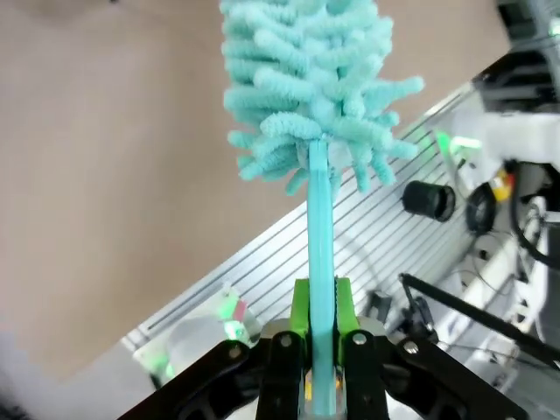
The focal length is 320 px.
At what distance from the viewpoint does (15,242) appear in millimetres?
311

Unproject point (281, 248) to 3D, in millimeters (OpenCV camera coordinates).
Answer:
(1, 66, 613)

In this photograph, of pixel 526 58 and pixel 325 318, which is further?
pixel 526 58

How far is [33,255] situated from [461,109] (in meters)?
0.952

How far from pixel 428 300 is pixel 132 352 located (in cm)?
71.4

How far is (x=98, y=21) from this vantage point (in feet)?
0.980

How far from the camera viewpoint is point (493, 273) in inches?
30.05

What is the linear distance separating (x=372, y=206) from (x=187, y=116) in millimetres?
453

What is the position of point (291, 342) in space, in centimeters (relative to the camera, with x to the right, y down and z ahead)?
(0.4, 4.4, 10.3)

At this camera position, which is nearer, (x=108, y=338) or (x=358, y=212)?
(x=108, y=338)

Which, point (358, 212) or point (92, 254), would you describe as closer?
point (92, 254)

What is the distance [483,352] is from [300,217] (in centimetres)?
81.0

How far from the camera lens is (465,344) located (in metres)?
0.767

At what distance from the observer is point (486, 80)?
1.683 meters

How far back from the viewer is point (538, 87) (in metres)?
1.253

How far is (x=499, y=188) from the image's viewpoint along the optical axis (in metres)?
0.767

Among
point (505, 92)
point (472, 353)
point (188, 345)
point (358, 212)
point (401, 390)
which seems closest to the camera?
point (401, 390)

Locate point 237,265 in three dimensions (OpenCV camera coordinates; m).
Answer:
(-0.081, 0.095, 0.586)

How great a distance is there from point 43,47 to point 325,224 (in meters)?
0.412

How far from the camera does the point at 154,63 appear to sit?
13.43 inches

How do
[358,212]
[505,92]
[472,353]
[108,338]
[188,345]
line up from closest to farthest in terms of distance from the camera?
[108,338], [188,345], [358,212], [472,353], [505,92]

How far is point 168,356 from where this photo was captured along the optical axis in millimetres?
549

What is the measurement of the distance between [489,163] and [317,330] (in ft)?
2.541
